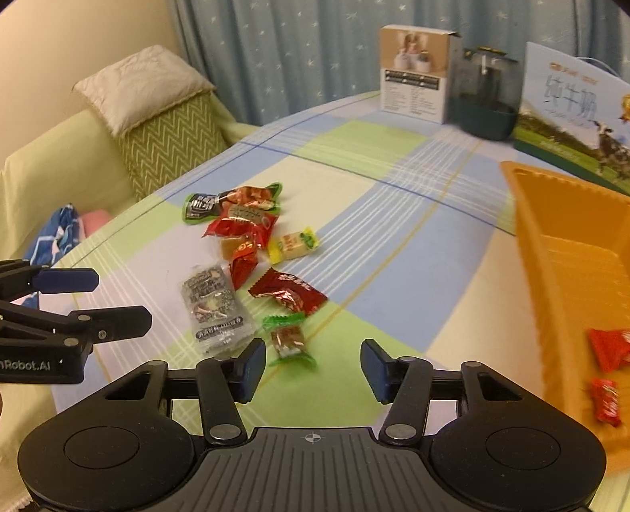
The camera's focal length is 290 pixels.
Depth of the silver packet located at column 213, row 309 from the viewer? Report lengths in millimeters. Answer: 206 millimeters
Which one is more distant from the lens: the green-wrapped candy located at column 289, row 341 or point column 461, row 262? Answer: Point column 461, row 262
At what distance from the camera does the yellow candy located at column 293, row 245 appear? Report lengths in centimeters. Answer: 26.2 centimeters
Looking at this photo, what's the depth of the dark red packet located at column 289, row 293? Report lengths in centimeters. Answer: 21.6 centimeters
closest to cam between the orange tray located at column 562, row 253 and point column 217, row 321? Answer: Point column 217, row 321
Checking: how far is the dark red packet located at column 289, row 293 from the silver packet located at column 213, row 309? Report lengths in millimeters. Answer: 57 millimeters
